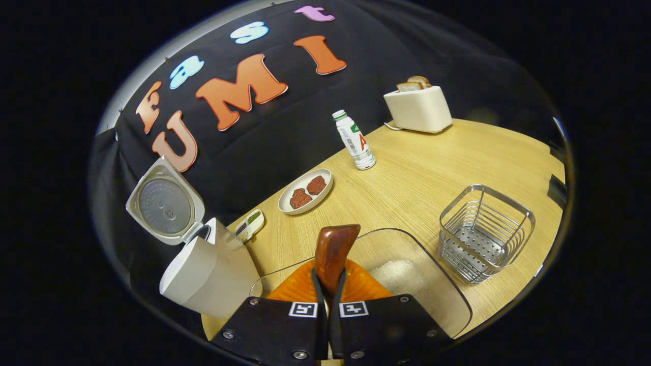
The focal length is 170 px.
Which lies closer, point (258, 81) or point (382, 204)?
point (382, 204)

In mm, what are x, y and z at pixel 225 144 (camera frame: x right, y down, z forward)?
(-455, -216, 595)

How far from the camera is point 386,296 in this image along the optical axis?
7.3 centimetres

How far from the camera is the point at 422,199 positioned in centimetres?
25.9

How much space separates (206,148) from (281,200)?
49.2 cm

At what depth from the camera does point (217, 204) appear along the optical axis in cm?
74.2

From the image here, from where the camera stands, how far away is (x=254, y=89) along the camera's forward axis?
1.605 feet

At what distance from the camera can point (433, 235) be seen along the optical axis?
7.69 inches

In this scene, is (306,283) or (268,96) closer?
(306,283)

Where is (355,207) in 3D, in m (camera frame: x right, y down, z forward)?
(0.063, 0.052, 0.351)

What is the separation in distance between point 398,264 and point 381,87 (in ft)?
2.59

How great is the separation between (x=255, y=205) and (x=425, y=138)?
0.83 m

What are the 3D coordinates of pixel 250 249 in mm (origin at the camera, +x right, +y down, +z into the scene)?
(-244, 227, 440)

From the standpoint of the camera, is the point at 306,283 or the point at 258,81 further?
the point at 258,81

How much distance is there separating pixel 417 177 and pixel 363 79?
594 millimetres

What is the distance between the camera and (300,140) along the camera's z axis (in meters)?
0.66

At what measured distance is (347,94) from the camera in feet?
1.94

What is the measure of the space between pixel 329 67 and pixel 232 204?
90.6 cm

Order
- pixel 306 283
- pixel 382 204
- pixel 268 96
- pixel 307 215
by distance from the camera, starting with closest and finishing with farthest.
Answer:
pixel 306 283, pixel 382 204, pixel 307 215, pixel 268 96

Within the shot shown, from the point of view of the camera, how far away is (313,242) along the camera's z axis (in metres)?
0.33

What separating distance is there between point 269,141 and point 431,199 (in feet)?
2.07

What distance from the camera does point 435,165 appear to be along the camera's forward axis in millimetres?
297

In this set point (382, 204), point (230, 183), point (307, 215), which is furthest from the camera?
point (230, 183)
